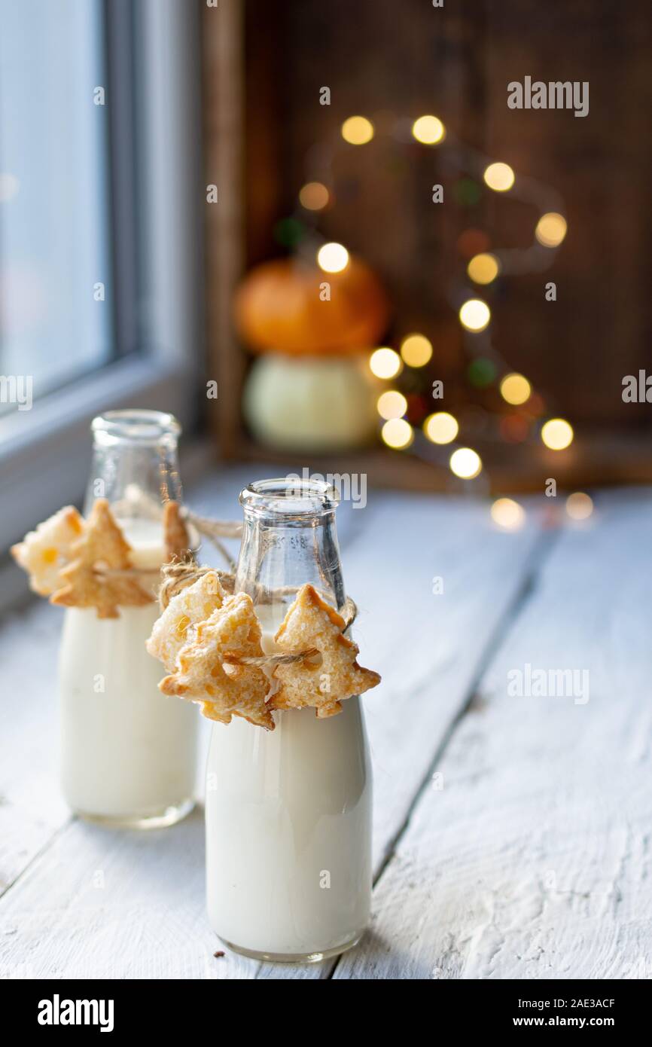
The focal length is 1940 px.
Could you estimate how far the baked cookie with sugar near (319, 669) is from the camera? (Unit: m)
About 0.665 m.
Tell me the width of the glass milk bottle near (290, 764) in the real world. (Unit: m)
I'd put it at 0.056 m.
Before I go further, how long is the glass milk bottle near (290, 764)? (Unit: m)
0.167 m or so.
